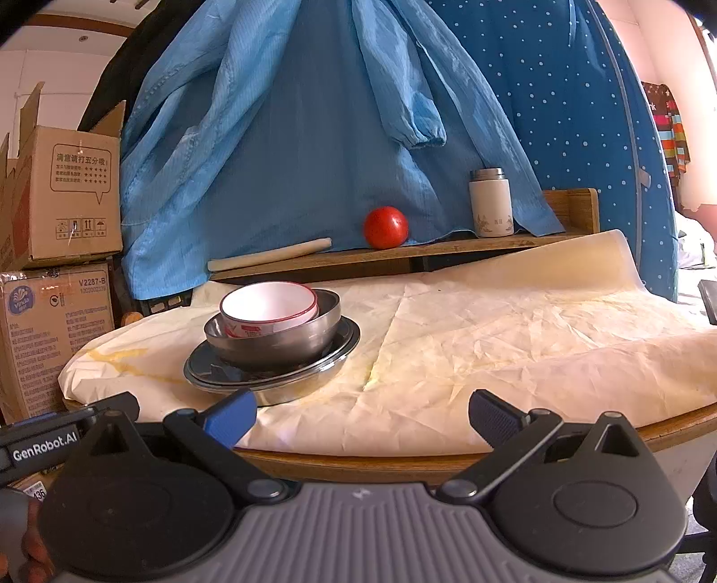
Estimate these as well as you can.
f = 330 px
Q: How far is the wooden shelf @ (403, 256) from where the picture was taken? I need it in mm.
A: 497 mm
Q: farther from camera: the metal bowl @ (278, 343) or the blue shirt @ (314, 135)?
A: The blue shirt
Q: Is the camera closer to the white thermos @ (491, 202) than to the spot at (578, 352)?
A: Nope
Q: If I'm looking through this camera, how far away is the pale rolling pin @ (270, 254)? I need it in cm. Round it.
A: 57 cm
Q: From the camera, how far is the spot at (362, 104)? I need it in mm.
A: 464 mm
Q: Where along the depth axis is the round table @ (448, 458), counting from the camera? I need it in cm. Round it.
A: 17 cm
